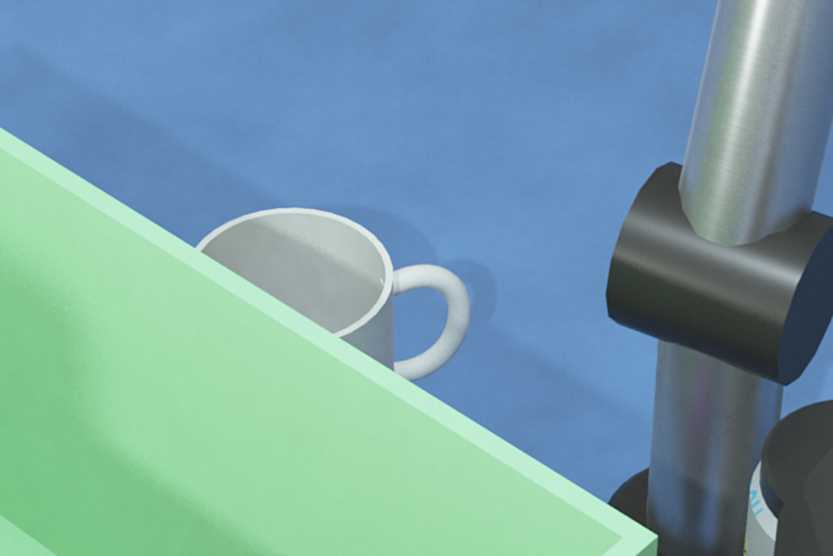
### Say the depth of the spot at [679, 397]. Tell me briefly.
46 in or so.

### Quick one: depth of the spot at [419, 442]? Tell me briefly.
Around 41 in.

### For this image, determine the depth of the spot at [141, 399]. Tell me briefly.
46 in, roughly.

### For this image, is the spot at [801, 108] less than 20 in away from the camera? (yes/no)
no

